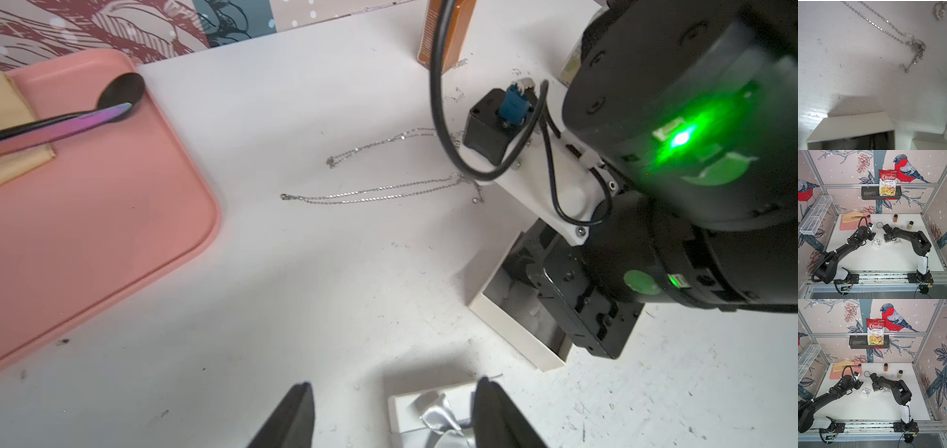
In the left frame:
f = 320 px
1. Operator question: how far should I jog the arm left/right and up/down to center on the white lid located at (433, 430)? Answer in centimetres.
2 cm to the right and 10 cm down
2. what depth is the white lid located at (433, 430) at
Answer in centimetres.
Approx. 18 cm
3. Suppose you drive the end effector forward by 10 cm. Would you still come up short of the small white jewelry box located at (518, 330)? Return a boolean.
True
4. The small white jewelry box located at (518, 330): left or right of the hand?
Right
